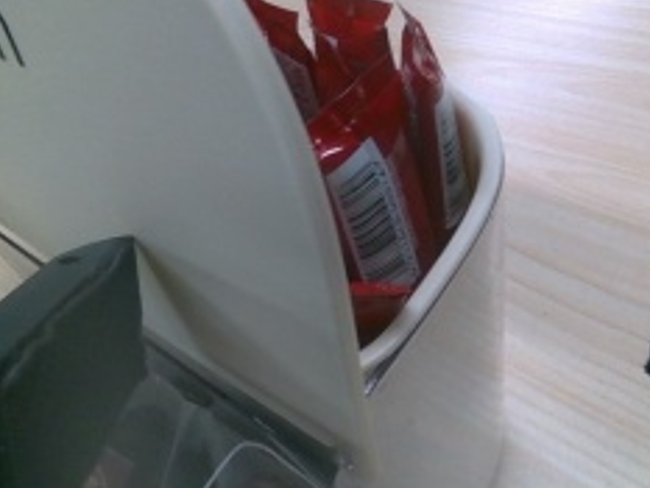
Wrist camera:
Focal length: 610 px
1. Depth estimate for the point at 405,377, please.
Looks like 10.1 centimeters.
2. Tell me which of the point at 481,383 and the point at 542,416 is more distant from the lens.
It would be the point at 542,416.
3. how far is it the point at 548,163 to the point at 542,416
My estimate is 13.4 centimeters.
